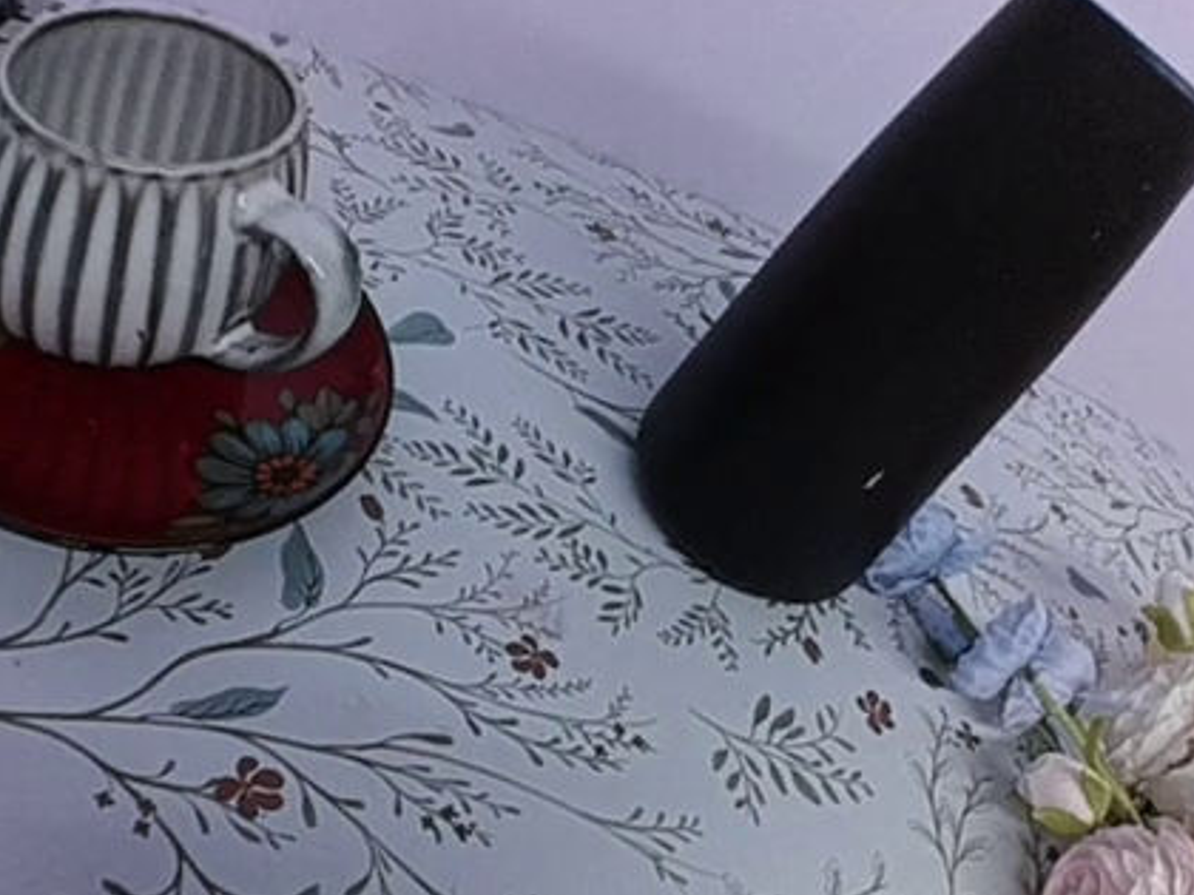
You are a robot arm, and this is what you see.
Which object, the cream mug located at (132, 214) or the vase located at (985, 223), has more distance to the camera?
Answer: the vase
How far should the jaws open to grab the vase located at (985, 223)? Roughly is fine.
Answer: 8 centimetres
